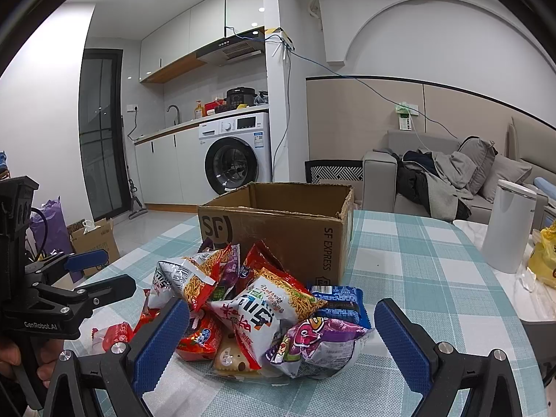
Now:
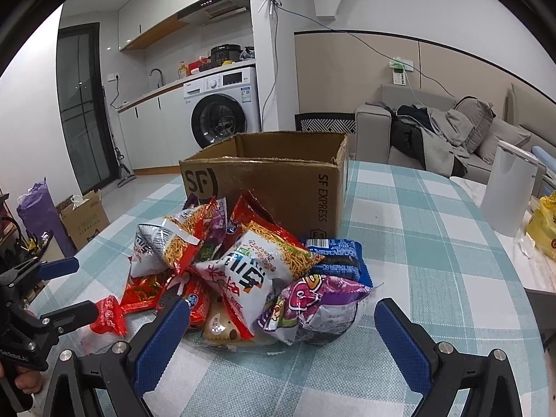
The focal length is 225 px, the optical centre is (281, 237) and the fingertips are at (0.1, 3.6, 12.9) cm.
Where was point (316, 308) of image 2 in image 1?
[318, 345]
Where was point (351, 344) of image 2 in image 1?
[349, 379]
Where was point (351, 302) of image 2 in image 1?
[349, 340]
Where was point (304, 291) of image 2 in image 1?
[307, 331]
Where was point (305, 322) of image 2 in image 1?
[307, 356]
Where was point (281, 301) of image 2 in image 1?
[287, 339]
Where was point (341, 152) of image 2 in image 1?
[345, 206]
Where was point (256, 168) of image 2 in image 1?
[269, 220]
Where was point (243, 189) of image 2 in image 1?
[256, 238]
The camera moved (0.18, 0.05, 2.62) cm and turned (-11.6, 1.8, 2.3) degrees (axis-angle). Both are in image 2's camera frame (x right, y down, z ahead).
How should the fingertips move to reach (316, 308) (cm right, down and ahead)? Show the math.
In image 1: (318, 345)
Lens distortion: too large to triangulate
Depth by eye ≈ 14.6 cm
Right of the camera ≈ 2.4 cm
Down from the camera ≈ 4.8 cm
Offset = (right, down, depth) - fingertips = (2.4, 4.8, 14.6) - (0.1, 3.6, 12.9) = (2.3, 1.2, 1.7) cm
Is that point where the fingertips would close? maybe
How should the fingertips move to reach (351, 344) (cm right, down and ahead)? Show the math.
In image 1: (349, 379)
Lens distortion: too large to triangulate
Depth by eye ≈ 17.5 cm
Right of the camera ≈ 6.1 cm
Down from the camera ≈ 9.4 cm
Offset = (right, down, depth) - fingertips = (6.1, 9.4, 17.5) - (0.1, 3.6, 12.9) = (6.0, 5.8, 4.6) cm
Is that point where the fingertips would close? no
